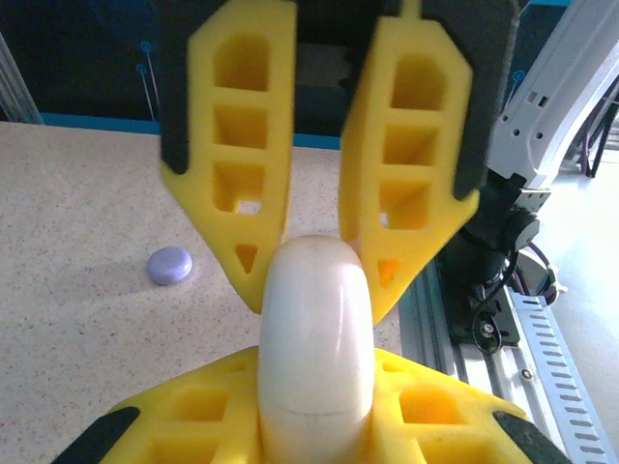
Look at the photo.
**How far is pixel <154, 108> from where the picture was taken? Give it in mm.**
701

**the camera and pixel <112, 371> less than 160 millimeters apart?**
No

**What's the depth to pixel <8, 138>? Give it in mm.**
638

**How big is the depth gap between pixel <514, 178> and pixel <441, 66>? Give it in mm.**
259

